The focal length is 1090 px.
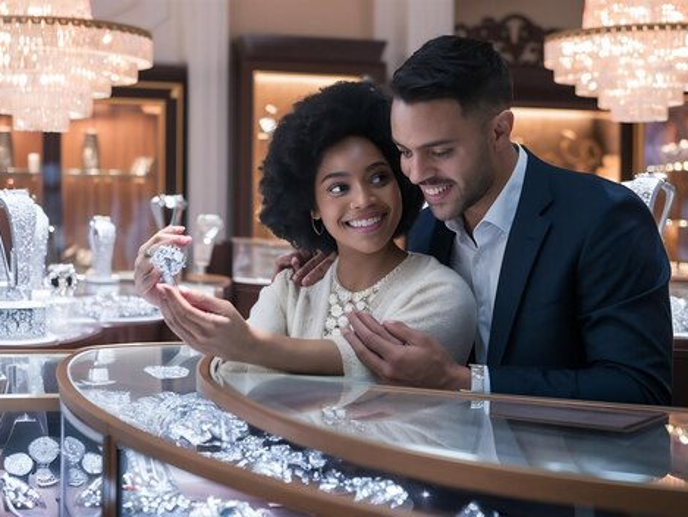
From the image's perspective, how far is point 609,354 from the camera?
1977 mm

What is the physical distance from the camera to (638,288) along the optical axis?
200 cm

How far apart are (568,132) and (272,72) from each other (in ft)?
9.07

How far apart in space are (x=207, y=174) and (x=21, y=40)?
305cm

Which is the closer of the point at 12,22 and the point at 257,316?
the point at 257,316

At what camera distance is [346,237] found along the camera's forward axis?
2053 millimetres

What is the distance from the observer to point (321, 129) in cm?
206

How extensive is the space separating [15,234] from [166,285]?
247 cm

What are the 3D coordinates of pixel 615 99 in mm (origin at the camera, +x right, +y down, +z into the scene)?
(1530, -897, 6176)

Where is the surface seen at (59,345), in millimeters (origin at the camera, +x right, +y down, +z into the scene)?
(-983, 302, 3747)

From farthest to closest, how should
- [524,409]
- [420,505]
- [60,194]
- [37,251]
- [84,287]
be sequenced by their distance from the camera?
1. [60,194]
2. [84,287]
3. [37,251]
4. [524,409]
5. [420,505]

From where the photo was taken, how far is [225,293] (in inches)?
225

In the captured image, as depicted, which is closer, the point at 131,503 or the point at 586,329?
the point at 131,503

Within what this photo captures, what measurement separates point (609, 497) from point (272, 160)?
119cm

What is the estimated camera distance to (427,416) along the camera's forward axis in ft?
4.84

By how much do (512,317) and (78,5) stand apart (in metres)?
3.97

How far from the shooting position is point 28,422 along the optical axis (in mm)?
2115

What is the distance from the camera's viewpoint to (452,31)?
8534 mm

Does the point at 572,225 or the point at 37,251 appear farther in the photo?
the point at 37,251

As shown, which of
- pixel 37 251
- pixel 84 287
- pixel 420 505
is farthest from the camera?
pixel 84 287

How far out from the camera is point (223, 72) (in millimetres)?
8164

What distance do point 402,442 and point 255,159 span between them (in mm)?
6739

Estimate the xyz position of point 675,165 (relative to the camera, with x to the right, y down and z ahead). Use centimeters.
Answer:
(265, -74, 876)
